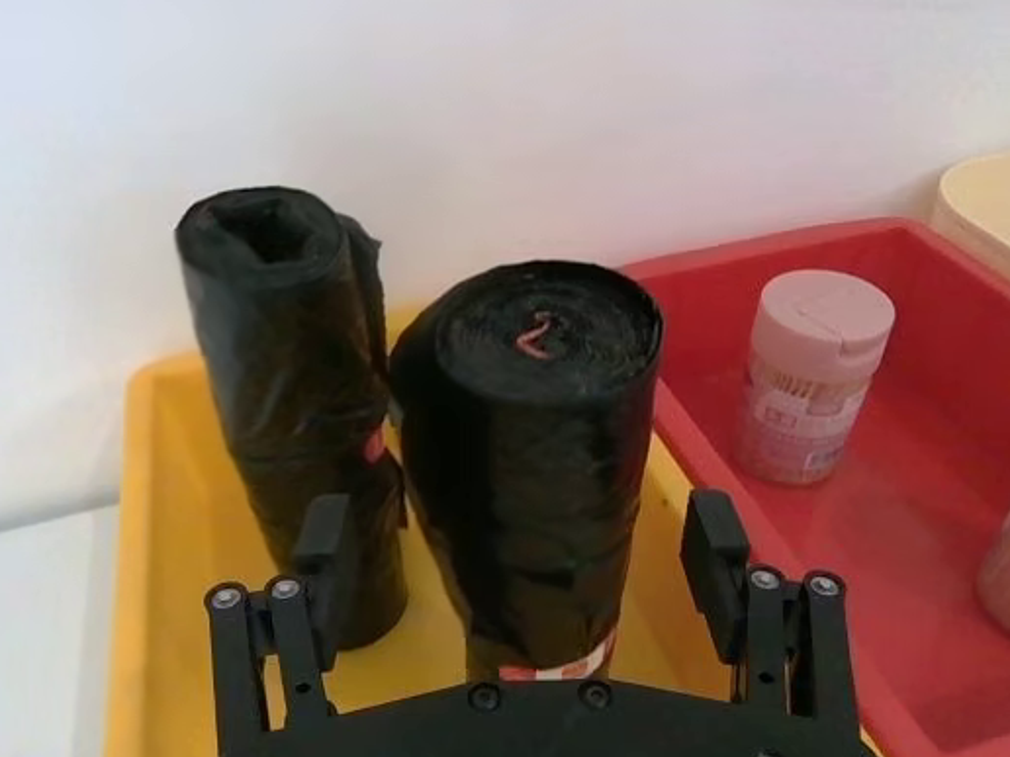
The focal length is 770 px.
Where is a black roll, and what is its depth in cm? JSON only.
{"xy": [523, 376], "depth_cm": 14.4}
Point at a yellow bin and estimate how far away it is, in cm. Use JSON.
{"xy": [188, 527], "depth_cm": 30.1}
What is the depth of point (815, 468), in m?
0.346
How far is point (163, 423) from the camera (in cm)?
31.1
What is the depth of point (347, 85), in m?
0.274
